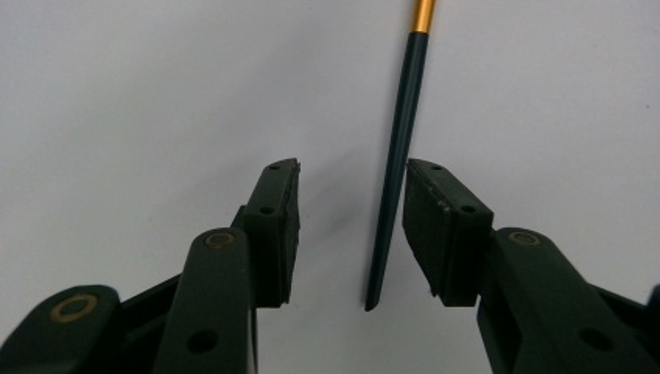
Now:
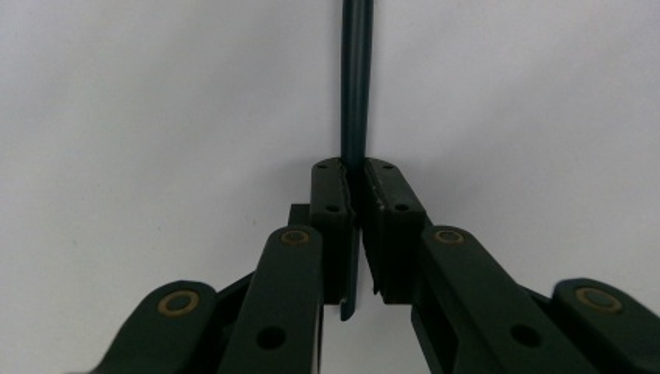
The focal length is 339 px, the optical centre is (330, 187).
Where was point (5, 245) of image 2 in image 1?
[95, 214]
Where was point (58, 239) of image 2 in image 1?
[141, 213]
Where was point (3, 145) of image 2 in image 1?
[122, 131]
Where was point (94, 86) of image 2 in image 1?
[207, 93]
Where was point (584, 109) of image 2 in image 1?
[569, 149]
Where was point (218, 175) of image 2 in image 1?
hidden
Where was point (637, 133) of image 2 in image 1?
[607, 170]
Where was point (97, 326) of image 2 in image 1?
hidden
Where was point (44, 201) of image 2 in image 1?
[140, 179]
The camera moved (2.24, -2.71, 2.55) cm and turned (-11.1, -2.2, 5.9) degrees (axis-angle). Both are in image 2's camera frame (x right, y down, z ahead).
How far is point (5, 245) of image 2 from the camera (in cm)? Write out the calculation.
Same point in image 1: (95, 214)
Lens distortion: small
Without the rotation = (95, 214) rotated by (11.1, 2.2, -5.9) degrees = (115, 171)
Parallax in x = 115 − 5 = 110 px
Pixels from centre = 115 − 330 = -215 px
Depth = (focal length × move right − pixels from centre × move ahead) / parallax = (339 × 2.24 − (-215) × 2.55) / 110 = (759.36 − (-548.25)) / 110 = 1307.61 / 110 = 11.9 cm
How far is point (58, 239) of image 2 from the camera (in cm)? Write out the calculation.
Same point in image 1: (141, 213)
Lens distortion: small
Without the rotation = (141, 213) rotated by (11.1, 2.2, -5.9) degrees = (158, 166)
Parallax in x = 158 − 58 = 100 px
Pixels from centre = 158 − 330 = -172 px
Depth = (focal length × move right − pixels from centre × move ahead) / parallax = (339 × 2.24 − (-172) × 2.55) / 100 = (759.36 − (-438.6)) / 100 = 1197.96 / 100 = 12.0 cm
